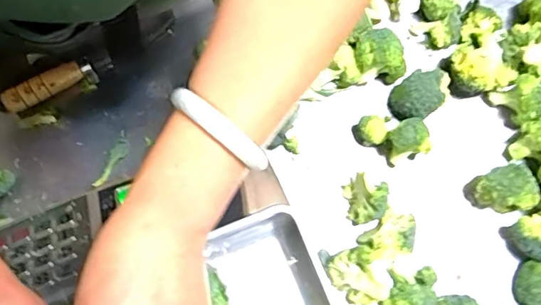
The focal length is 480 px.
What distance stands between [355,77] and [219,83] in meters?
0.270

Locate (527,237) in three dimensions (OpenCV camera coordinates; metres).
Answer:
(0.249, 0.082, 0.470)

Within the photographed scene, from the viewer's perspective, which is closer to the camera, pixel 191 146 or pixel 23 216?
pixel 191 146

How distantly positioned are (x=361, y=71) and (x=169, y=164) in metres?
0.300

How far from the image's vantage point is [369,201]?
475 millimetres

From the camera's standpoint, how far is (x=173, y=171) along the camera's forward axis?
11.11 inches

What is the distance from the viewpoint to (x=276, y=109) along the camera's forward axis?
0.286 m

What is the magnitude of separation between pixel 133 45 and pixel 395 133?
263 millimetres

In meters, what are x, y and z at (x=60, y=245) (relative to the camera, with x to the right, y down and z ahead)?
(-0.188, 0.084, 0.436)

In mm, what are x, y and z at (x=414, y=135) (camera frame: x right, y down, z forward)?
(143, -17, 482)

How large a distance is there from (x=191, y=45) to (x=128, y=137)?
125mm

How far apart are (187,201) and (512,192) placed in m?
0.335

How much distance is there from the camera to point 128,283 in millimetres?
268

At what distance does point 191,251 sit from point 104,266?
2.03 inches

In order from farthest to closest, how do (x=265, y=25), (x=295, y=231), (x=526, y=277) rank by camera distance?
(x=526, y=277) > (x=295, y=231) > (x=265, y=25)

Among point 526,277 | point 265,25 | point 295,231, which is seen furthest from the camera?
point 526,277

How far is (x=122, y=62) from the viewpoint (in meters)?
0.394

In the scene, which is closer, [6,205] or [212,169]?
[212,169]

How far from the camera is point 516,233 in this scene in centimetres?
48.2

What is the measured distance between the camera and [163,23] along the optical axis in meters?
0.551

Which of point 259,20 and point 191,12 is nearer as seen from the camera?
point 259,20

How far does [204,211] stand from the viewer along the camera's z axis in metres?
0.295

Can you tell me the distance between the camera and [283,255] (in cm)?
38.4
